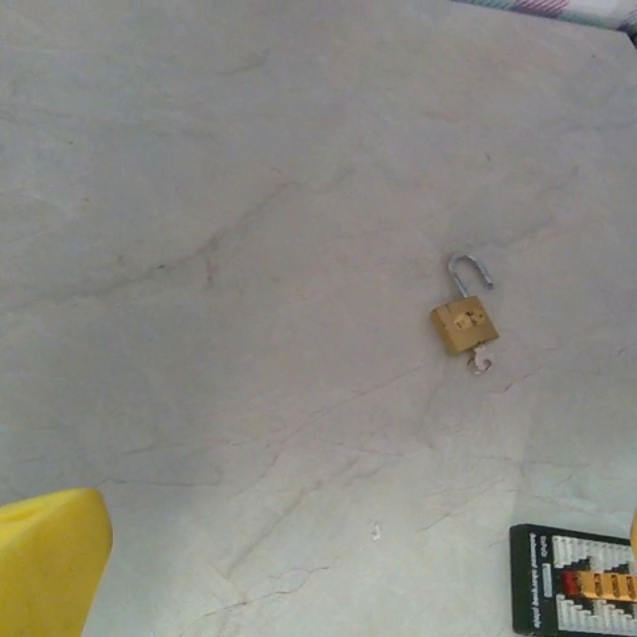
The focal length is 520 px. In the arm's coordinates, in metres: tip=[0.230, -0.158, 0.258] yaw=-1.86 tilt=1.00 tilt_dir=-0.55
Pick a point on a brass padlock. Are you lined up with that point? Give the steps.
Brass padlock: pixel (463, 325)
Spot straight below the gripper: (206, 574)
Error right in the picture ≈ 0.167 m
Error up in the picture ≈ 0.174 m
Picture right, in the arm's axes = (cos(yaw), sin(yaw)) = (cos(-1.86), sin(-1.86)) = (-0.285, -0.958)
Picture up, in the arm's axes = (-sin(yaw), cos(yaw)) = (0.958, -0.285)
Move = error right × picture right + error up × picture up = 0.167 × (-0.285, -0.958) + 0.174 × (0.958, -0.285) = (0.119, -0.210) m
Target = tip + move = (0.230, -0.158) + (0.119, -0.210) = (0.349, -0.368) m
Length of the move = √(0.119² + (-0.210)²) = 0.241 m
Lined up (within 0.02 m)? 0.241 ≥ 0.02, so no
